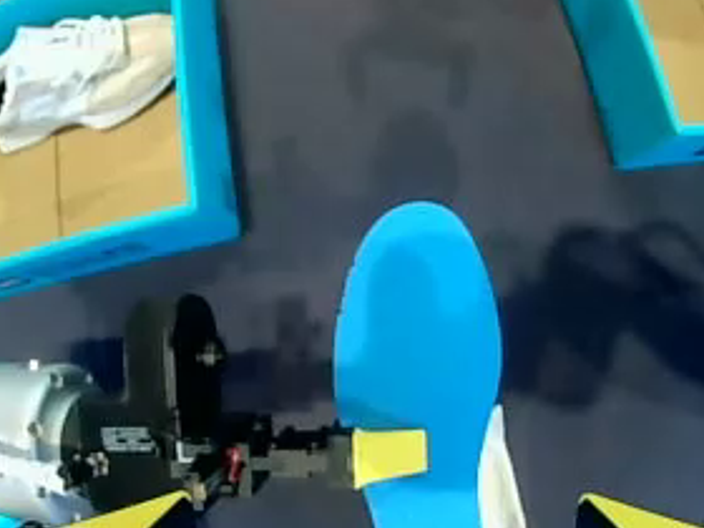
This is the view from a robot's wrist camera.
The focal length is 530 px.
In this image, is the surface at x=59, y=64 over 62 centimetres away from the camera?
Nope
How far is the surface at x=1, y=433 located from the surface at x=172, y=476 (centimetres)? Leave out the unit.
10.4
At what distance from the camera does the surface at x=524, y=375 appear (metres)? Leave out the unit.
0.515
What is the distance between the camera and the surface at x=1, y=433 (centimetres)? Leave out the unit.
22.5
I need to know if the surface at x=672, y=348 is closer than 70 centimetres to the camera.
Yep
